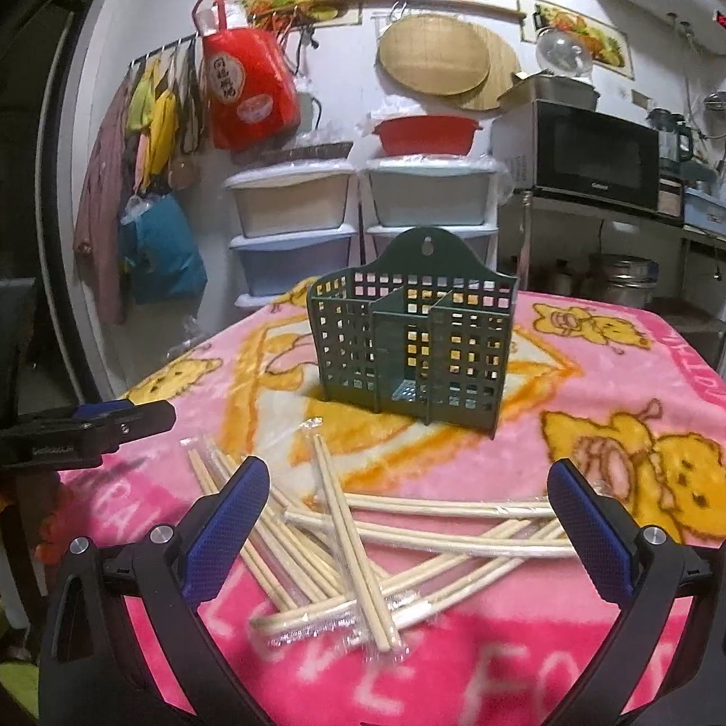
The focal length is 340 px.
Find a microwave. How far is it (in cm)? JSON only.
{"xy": [559, 149], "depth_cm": 70.1}
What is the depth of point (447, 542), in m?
0.18
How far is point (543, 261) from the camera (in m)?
1.20
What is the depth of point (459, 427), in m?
0.30
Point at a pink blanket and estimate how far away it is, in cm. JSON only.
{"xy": [606, 386], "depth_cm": 34.2}
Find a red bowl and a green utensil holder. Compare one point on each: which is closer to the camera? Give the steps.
Red bowl: pixel (410, 134), depth ≈ 72.4 cm
Green utensil holder: pixel (413, 329), depth ≈ 28.2 cm
Comparison: 28.2 < 72.4
Closer to the camera: green utensil holder
